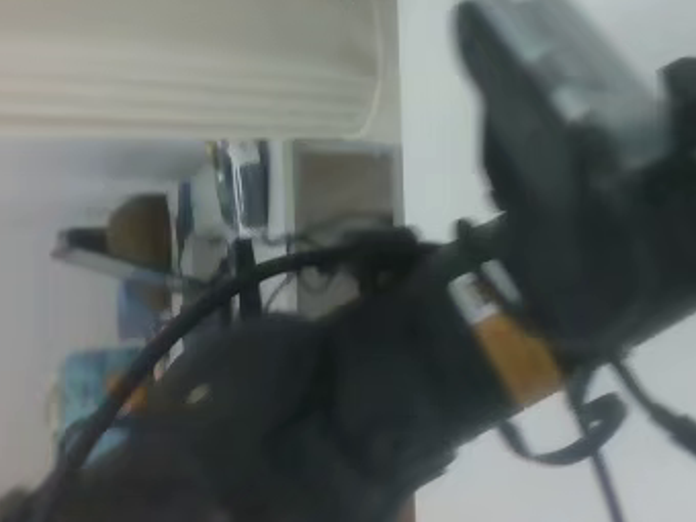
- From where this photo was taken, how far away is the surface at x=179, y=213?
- 253.2cm from the camera.
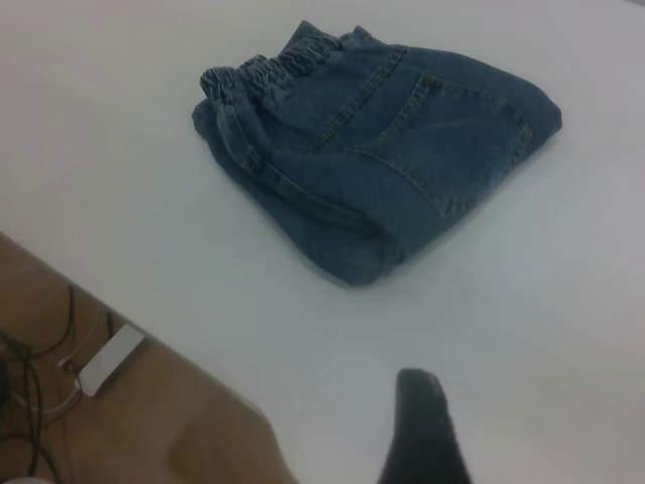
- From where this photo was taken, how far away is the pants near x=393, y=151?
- 49.7cm from the camera.
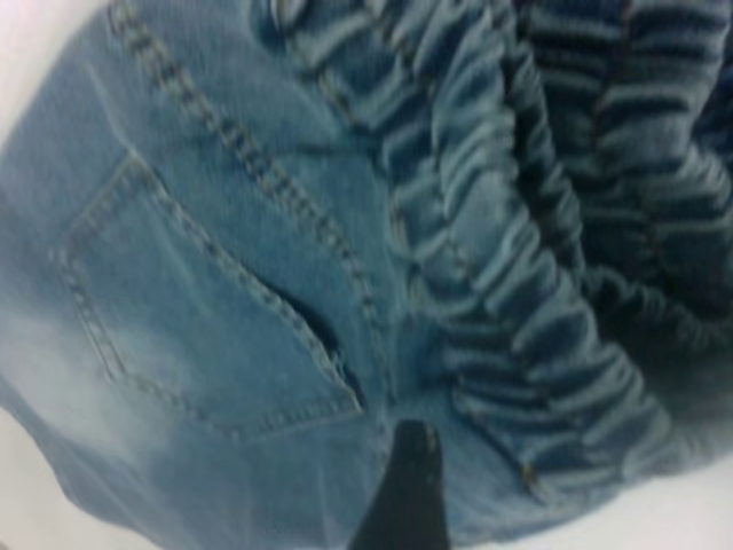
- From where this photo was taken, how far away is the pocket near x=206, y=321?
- 27.2cm from the camera.
